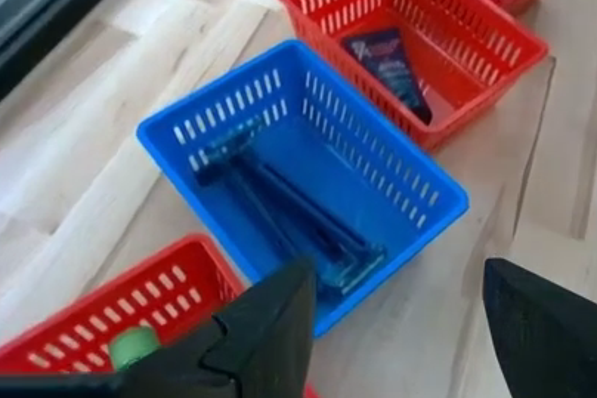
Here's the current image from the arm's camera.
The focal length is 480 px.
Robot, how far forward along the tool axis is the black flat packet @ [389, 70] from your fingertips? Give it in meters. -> 0.267
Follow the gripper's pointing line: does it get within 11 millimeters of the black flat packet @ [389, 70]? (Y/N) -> N
